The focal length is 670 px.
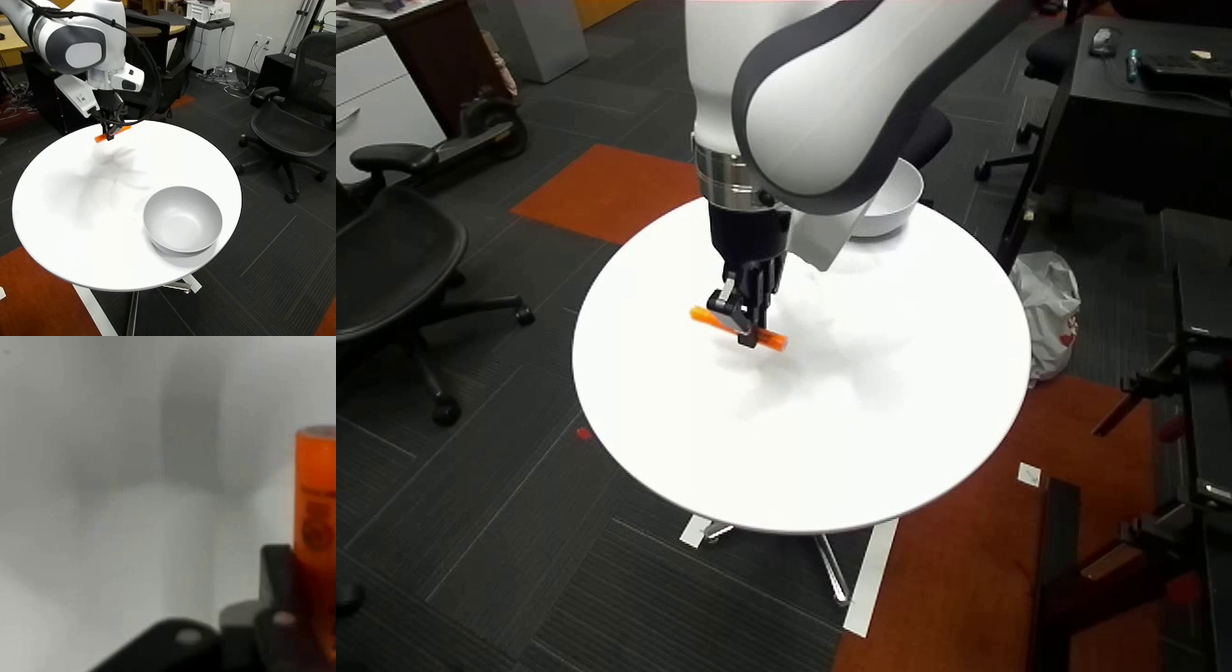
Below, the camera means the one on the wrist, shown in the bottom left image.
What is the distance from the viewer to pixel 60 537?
0.751 ft

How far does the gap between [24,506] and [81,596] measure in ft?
0.13

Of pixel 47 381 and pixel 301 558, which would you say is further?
pixel 47 381

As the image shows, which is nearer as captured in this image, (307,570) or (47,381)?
(307,570)

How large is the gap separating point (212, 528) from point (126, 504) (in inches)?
1.24

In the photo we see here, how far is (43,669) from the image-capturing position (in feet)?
0.80

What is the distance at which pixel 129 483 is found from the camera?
0.23 metres

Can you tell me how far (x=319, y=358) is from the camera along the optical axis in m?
0.22

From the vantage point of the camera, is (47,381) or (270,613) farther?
(47,381)

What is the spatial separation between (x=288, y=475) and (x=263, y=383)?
0.109 ft

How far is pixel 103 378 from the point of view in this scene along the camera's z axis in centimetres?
21.2

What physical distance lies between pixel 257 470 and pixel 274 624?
4.29 inches

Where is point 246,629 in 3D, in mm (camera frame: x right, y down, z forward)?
(16, 25, 132)

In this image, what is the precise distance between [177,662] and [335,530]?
0.06m

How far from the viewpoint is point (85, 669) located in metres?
0.25

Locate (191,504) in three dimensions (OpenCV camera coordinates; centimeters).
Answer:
(0.8, 0.0, 22.9)

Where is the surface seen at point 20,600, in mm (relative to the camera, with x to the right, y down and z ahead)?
(-51, 34, 235)

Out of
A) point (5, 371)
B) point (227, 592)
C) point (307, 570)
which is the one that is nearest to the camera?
point (307, 570)

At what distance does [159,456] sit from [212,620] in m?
0.07

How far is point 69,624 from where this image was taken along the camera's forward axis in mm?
240

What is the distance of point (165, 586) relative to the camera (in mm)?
239

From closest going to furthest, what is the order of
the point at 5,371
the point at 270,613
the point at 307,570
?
the point at 270,613 → the point at 307,570 → the point at 5,371

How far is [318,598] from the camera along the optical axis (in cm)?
15.6
